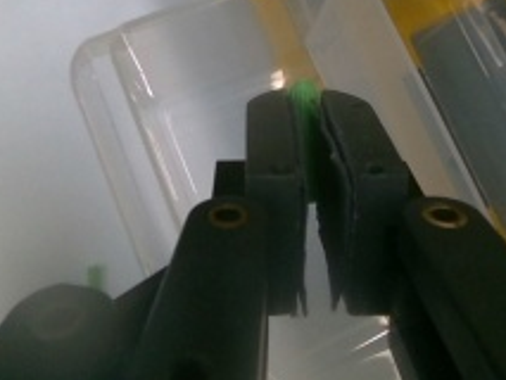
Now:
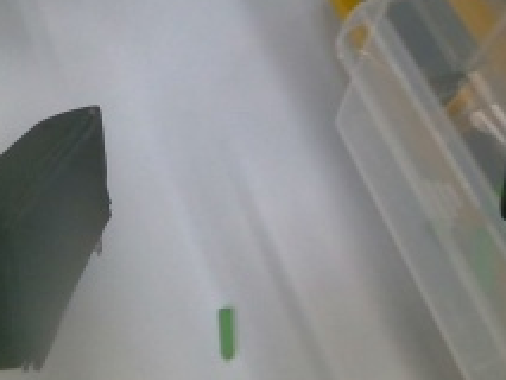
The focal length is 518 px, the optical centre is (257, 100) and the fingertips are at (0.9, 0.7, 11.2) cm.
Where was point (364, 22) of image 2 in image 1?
[90, 58]
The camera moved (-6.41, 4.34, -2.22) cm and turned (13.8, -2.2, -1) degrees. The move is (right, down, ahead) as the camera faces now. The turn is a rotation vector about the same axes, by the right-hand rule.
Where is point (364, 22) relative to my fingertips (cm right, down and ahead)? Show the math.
Match in image 1: (90, 58)
Lens distortion: small
Without the rotation = (90, 58) rotated by (-13.8, 2.2, 1) degrees = (110, 181)
Disparity in x = 110 - 364 = -254 px
Pixels from centre = 110 - 257 = -147 px
Depth = (focal length · move right - pixels from centre · move ahead) / disparity = (518 · (-6.41) - (-147) · (-2.22)) / (-254) = (-3320.38 - 326.34) / (-254) = -3646.72 / (-254) = 14.4 cm
Right of the camera = (x - centre x) · depth / focal length = (364 - 257) · 14.4 / 518 = 3.0 cm
Down from the camera = (y - centre y) · depth / focal length = (22 - 100) · 14.4 / 518 = -2.2 cm
Offset = (right, down, depth) - fingertips = (3.0, -2.2, 14.4) - (0.9, 0.7, 11.2) = (2.1, -2.9, 3.2) cm
Between the fingers? no
